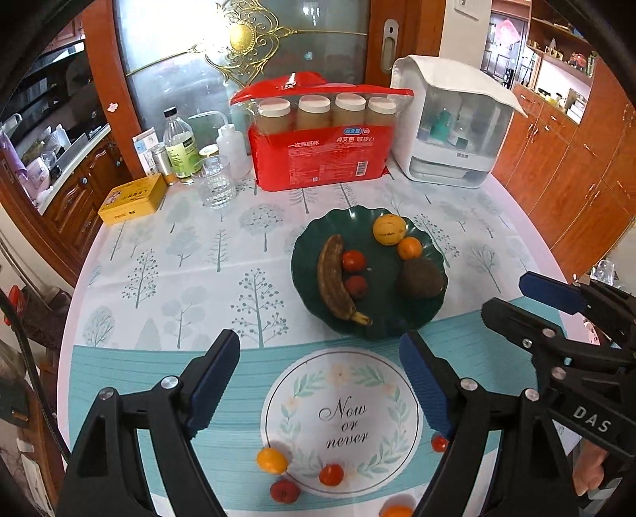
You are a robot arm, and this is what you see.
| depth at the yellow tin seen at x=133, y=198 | 42.6 cm. |
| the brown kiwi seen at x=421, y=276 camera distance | 30.6 cm. |
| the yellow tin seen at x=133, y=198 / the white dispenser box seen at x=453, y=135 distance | 72.4 cm. |
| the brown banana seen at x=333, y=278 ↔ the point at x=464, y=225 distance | 32.7 cm. |
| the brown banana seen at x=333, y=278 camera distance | 32.5 cm. |
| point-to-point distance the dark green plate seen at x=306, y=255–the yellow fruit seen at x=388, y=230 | 13.3 cm. |
